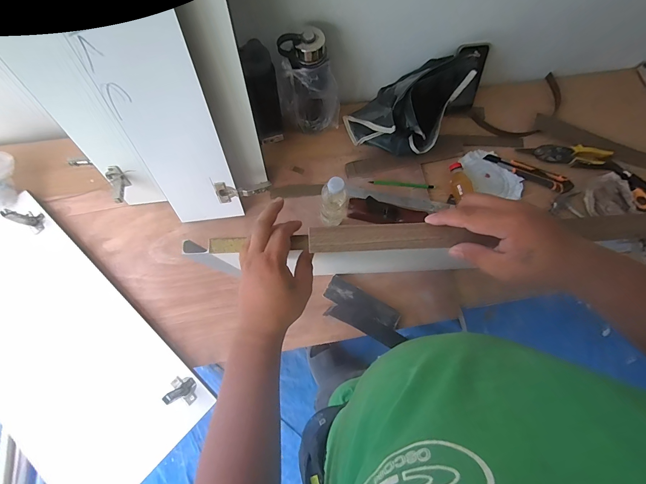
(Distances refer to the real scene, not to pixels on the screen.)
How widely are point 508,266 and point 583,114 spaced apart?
3.499 feet

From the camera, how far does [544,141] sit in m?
0.860

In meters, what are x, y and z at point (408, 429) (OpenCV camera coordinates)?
(0.066, 0.146, 0.248)

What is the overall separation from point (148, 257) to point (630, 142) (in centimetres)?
142.9

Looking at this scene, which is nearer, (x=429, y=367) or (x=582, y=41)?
(x=429, y=367)

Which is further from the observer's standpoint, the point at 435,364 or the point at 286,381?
the point at 286,381

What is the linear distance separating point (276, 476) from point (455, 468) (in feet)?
0.733

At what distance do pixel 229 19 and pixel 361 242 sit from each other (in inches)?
15.63

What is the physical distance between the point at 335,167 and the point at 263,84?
0.265 metres

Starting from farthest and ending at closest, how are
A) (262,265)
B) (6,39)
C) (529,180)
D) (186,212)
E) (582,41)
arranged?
(582,41)
(529,180)
(186,212)
(6,39)
(262,265)

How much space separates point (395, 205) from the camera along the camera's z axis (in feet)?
2.585

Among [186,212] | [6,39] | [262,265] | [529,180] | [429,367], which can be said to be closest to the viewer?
[429,367]

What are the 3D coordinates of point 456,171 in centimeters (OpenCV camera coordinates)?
(34.2, -18.2, 81.6)

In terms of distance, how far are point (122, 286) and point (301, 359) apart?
2.477ft

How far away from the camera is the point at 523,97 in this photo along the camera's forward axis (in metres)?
0.852

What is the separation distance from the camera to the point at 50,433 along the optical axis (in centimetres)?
66.4

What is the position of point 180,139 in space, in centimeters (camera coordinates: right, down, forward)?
(-26.1, -18.8, 58.4)

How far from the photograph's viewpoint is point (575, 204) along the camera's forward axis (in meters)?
0.803

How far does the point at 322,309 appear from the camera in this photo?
0.721 m

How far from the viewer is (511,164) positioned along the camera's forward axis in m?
0.841

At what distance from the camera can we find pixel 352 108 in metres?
0.904

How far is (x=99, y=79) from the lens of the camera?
475 millimetres

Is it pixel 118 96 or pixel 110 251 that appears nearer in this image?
pixel 118 96
